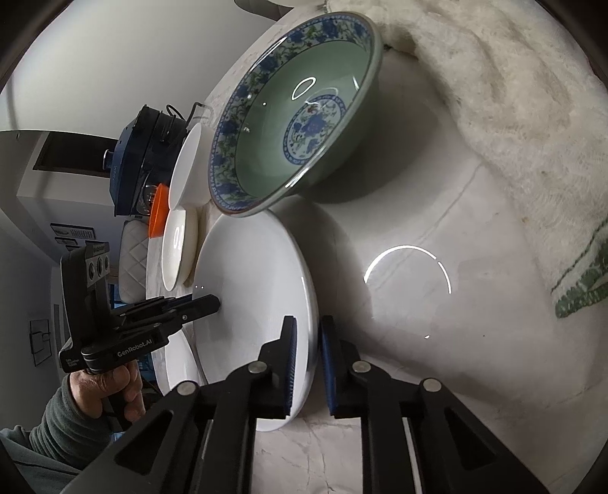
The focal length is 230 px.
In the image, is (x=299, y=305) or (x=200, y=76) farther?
(x=200, y=76)

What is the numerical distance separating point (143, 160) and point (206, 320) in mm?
428

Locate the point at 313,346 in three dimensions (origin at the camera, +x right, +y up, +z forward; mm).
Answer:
(4, -41, 108)

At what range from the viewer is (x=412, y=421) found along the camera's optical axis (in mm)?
60

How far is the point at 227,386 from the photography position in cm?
6.7

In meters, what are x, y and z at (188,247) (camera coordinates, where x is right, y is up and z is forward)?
(-0.146, 0.018, 0.267)

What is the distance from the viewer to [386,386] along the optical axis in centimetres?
6.7

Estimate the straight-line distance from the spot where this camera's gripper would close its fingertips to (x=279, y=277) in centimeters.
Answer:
4.3

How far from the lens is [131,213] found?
0.550 m

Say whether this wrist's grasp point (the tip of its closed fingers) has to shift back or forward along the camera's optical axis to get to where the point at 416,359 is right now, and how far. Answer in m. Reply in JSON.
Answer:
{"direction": "back", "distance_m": 0.037}

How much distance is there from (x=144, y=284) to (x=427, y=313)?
1354 millimetres

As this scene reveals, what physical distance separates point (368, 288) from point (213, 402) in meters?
0.088

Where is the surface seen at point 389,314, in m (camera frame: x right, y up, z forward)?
(0.041, -0.025, 0.106)

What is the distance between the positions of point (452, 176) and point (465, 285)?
0.163 ft

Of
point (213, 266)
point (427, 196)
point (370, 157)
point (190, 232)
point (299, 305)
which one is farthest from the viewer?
point (190, 232)

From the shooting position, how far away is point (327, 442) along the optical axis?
0.394 feet

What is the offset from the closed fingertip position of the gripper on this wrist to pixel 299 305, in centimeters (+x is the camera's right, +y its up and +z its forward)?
(-0.4, 1.0, 1.2)

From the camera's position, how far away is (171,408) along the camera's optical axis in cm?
5.4

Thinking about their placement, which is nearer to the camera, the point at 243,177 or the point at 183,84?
the point at 243,177

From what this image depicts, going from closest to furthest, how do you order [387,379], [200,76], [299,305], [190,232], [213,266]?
[387,379], [299,305], [213,266], [190,232], [200,76]

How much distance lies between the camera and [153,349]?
0.474 feet

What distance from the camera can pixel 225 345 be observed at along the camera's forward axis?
0.661 ft

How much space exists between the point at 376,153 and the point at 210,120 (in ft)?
1.301

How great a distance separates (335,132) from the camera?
2.75 inches

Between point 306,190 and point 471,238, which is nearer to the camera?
point 471,238

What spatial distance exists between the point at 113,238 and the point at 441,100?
3527 millimetres

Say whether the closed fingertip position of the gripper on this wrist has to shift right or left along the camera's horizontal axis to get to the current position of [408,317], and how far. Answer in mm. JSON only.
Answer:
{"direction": "right", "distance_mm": 47}
